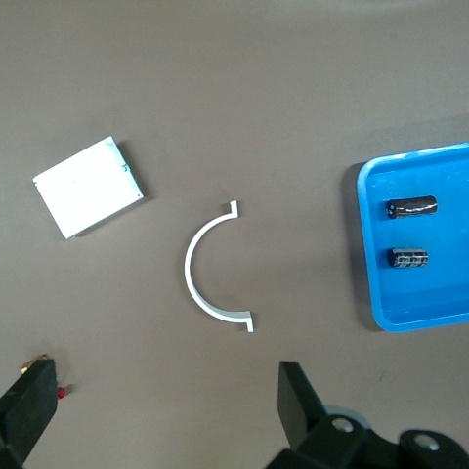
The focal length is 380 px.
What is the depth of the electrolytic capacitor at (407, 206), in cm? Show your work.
Physical size ≈ 7.1 cm
Opposite edges: (386, 209), (437, 204)
Size in the image = √((437 − 386)² + (209 − 204)²) = 51 px
Depth = focal length × physical size ÷ size in the image = 380 × 7.1 ÷ 51 = 52.9 cm
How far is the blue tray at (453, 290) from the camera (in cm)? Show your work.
Physical size ≈ 26.0 cm
Opposite edges: (426, 150), (448, 323)
Size in the image = √((448 − 426)² + (323 − 150)²) = 174 px
Depth = focal length × physical size ÷ size in the image = 380 × 26.0 ÷ 174 = 56.8 cm
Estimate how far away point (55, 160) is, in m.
0.577
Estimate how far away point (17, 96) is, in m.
0.569
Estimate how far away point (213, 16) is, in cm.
55.6
